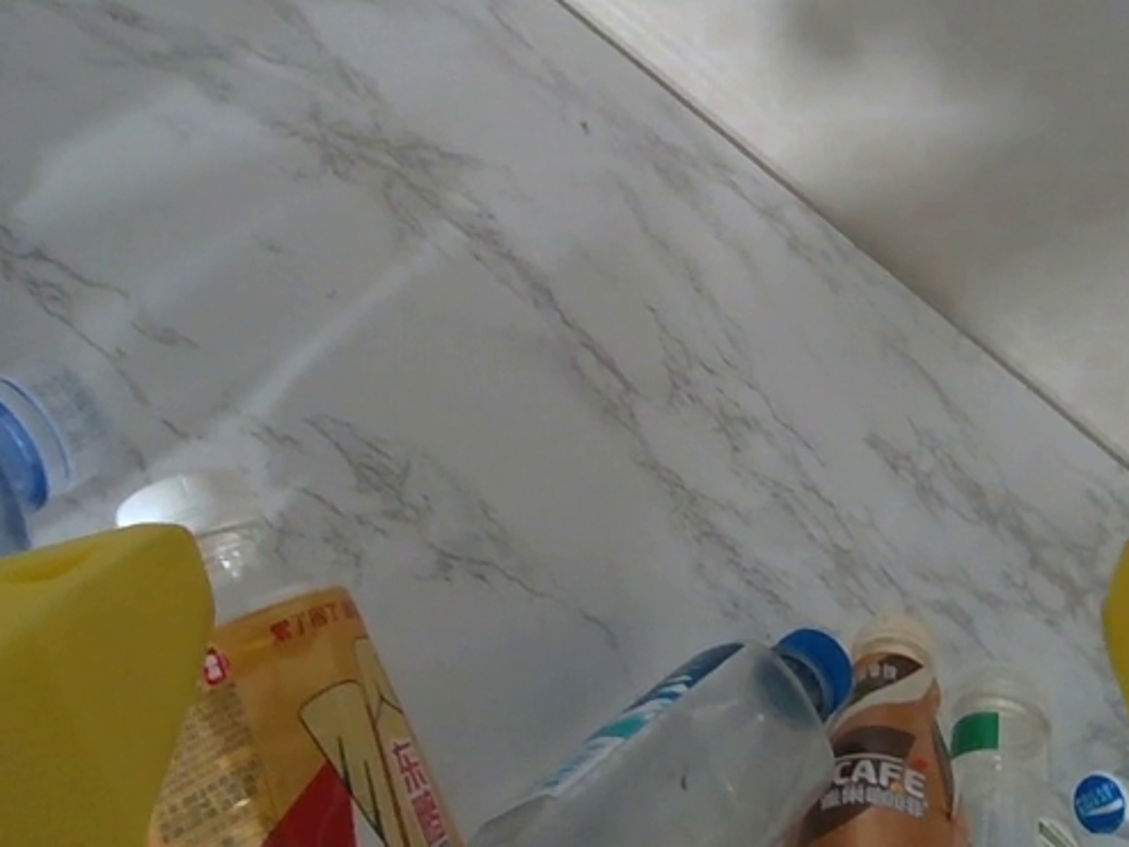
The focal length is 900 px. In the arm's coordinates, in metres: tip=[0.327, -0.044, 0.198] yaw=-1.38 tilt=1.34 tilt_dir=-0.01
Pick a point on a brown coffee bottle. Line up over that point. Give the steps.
Brown coffee bottle: at (891, 795)
Spot straight below the gripper: (217, 811)
Gap right in the image ≈ 0.212 m
Gap up in the image ≈ 0.038 m
Image right, in the arm's axes = (cos(yaw), sin(yaw)) = (cos(-1.38), sin(-1.38)) = (0.190, -0.982)
Image up, in the arm's axes = (-sin(yaw), cos(yaw)) = (0.982, 0.190)
Move = gap right × image right + gap up × image up = 0.212 × (0.190, -0.982) + 0.038 × (0.982, 0.190) = (0.078, -0.201) m
Goal = tip + move = (0.327, -0.044) + (0.078, -0.201) = (0.405, -0.245) m
Distance to move = √(0.078² + (-0.201)²) = 0.216 m
Already lined up (within 0.02 m)? 0.216 ≥ 0.02, so no
